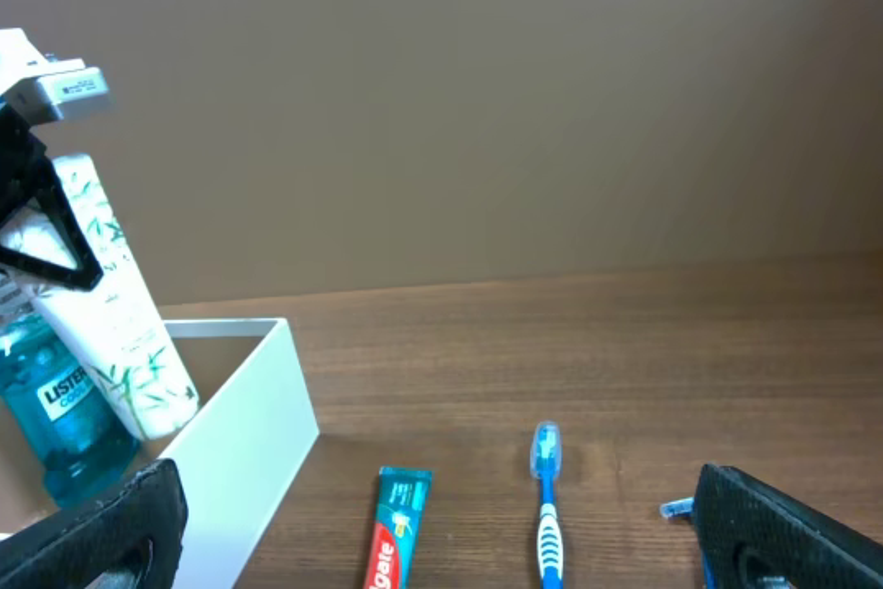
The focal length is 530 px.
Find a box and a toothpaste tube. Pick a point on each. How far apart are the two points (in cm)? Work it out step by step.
Box: at (237, 450), depth ≈ 30.0 cm
Toothpaste tube: at (404, 483), depth ≈ 33.6 cm
Offset across the image ≈ 9.7 cm
Depth offset = 33.6 − 30.0 = 3.6 cm
Straight-line distance = √(offset across the image² + depth offset²) = √(9.7² + 3.6²) = 10.3 cm
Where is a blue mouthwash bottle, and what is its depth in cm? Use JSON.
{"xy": [84, 443], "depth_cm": 34.7}
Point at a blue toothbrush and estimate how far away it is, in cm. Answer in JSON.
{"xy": [547, 455], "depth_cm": 33.2}
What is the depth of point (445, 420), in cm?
40.5
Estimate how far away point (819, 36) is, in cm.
48.9
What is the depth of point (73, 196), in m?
0.305
